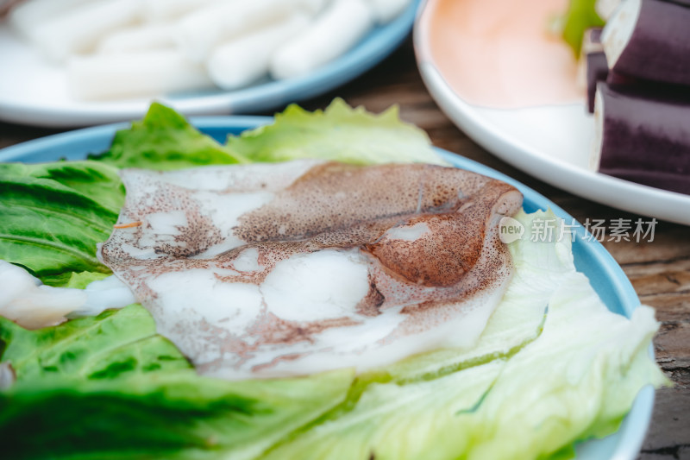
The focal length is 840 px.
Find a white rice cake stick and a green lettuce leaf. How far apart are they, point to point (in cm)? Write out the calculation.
White rice cake stick: pixel (134, 74), depth ≈ 35.8 cm
Green lettuce leaf: pixel (335, 137), depth ≈ 29.6 cm
Offset in the image plane ≈ 9.3 cm
Depth offset = 35.8 − 29.6 = 6.2 cm
Distance = √(offset in the image plane² + depth offset²) = √(9.3² + 6.2²) = 11.2 cm
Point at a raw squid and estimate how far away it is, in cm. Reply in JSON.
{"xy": [313, 261], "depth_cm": 23.4}
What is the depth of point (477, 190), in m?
0.252
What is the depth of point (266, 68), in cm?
37.4
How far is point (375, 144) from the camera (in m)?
0.292
